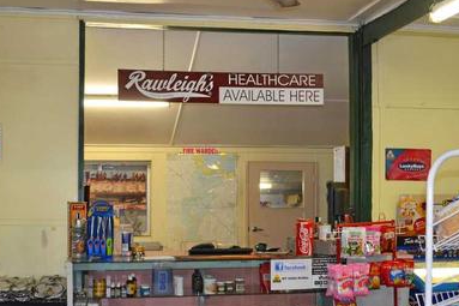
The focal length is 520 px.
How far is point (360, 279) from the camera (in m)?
4.078
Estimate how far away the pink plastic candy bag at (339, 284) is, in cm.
405.5
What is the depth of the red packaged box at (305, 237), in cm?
435.5
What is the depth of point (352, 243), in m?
4.180
